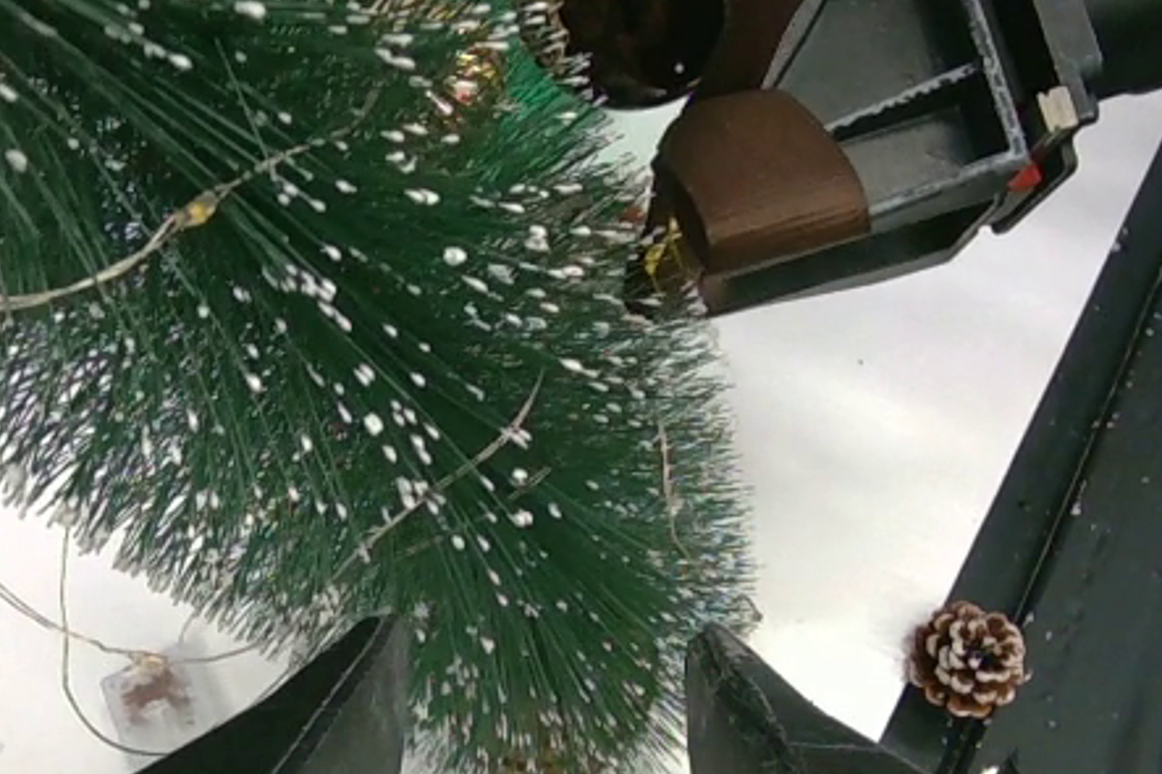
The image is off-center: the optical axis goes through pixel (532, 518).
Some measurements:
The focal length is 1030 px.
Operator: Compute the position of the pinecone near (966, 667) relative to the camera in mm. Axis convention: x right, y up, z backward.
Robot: [154, -53, -363]
